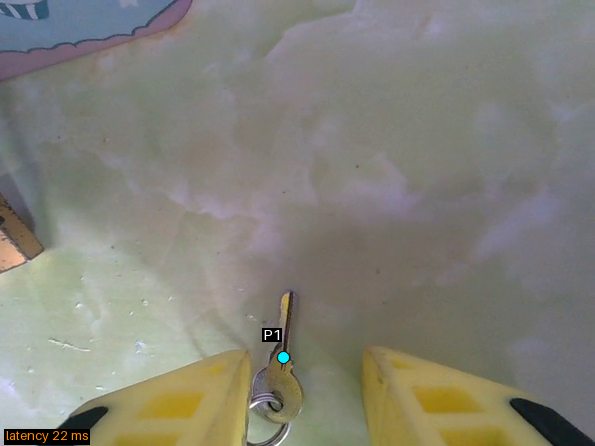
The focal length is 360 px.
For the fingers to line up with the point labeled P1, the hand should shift 0.6 cm left.
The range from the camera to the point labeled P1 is 9.8 cm.
